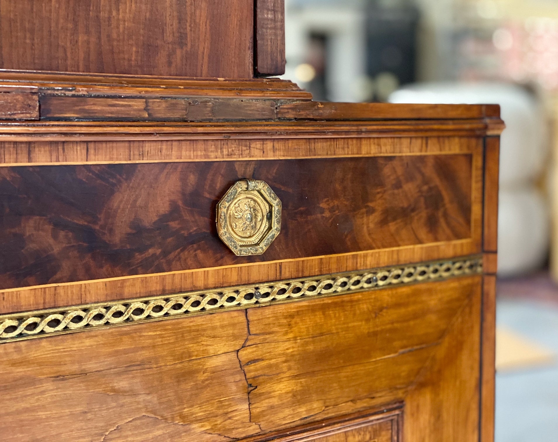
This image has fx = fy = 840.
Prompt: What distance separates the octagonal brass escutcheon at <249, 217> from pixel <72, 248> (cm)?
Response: 14.6

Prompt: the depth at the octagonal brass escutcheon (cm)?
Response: 69.8

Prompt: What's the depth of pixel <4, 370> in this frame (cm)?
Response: 63.3

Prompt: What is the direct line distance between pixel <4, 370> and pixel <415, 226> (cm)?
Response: 38.0

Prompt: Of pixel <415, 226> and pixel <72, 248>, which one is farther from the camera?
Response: pixel <415, 226>

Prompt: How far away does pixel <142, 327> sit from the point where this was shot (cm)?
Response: 67.4

